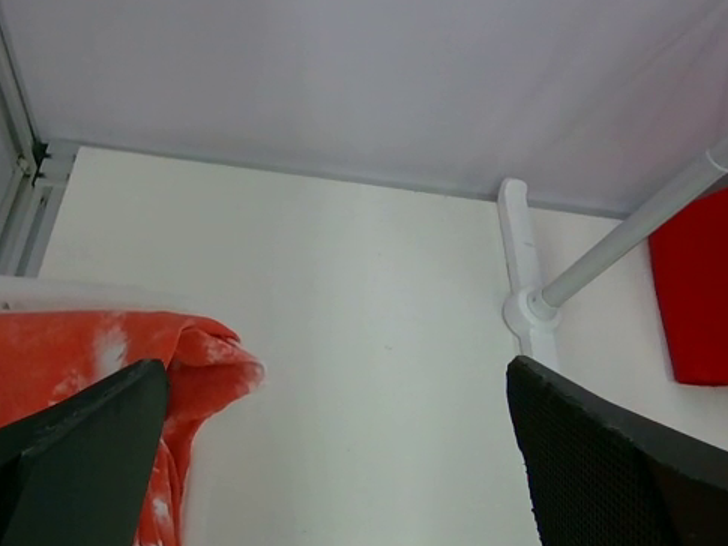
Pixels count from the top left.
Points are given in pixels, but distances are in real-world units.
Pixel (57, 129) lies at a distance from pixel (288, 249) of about 12 inches.
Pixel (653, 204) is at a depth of 20 inches.
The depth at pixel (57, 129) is 25 inches.
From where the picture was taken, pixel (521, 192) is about 29 inches away.
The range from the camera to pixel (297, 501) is 19 inches.
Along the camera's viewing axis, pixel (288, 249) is 25 inches out.
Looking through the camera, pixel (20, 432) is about 4 inches away.
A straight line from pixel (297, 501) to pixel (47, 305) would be 10 inches long.
